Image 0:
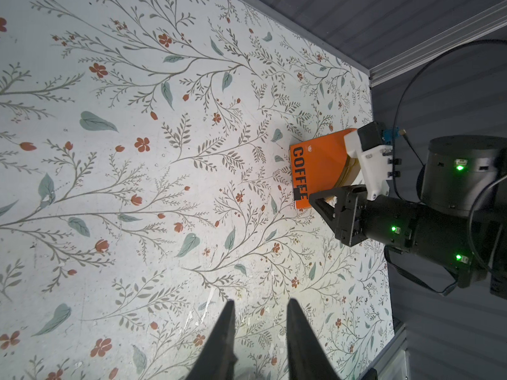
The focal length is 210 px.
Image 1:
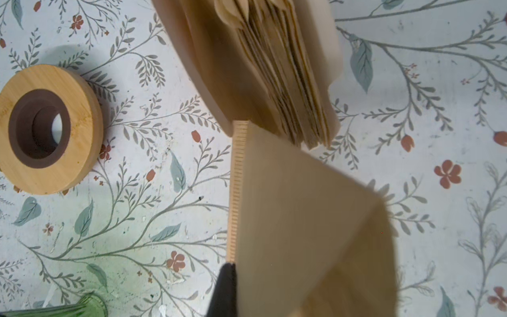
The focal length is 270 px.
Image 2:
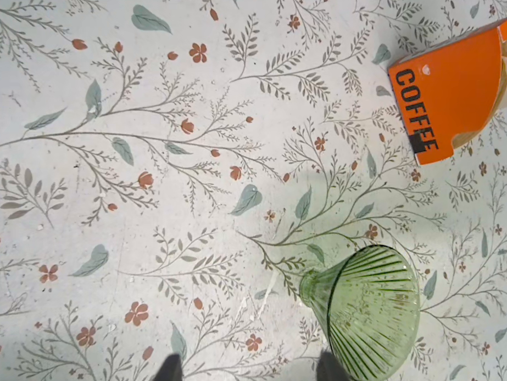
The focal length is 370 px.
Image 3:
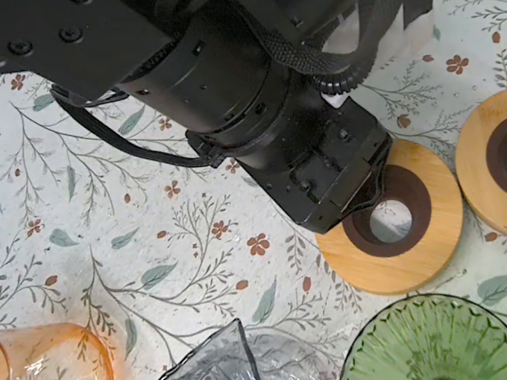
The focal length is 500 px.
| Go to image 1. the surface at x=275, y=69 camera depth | 5.0 inches |
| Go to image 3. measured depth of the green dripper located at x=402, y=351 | 10.7 inches |
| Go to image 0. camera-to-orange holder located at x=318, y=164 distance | 13.5 inches |
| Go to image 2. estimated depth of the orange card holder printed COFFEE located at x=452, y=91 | 14.3 inches |
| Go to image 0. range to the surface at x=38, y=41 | 8.2 inches |
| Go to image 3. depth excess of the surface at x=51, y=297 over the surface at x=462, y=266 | 4.7 inches |
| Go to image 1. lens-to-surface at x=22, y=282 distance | 9.9 inches |
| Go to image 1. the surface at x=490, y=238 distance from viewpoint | 7.6 inches |
